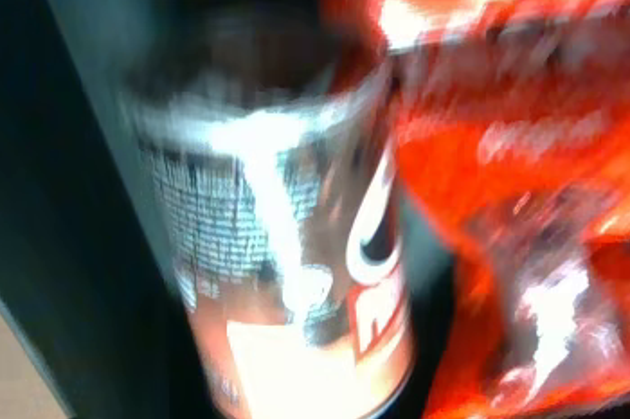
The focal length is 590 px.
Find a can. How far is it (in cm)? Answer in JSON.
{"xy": [252, 106], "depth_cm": 11.1}
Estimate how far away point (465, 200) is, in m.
0.16
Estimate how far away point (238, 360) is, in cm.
14.6
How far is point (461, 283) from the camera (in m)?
0.19
